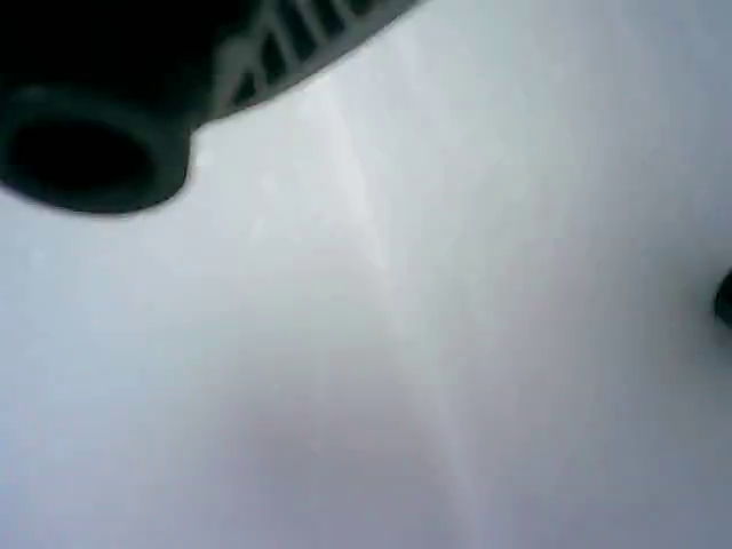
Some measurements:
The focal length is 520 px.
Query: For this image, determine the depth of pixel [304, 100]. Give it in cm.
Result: 21 cm.
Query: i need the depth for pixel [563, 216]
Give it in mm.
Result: 208 mm.
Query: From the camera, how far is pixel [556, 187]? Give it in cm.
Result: 21 cm.
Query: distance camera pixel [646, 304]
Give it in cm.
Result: 21 cm.
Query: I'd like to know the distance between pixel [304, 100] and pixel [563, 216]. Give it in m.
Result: 0.11 m.
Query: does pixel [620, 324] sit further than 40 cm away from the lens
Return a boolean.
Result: False
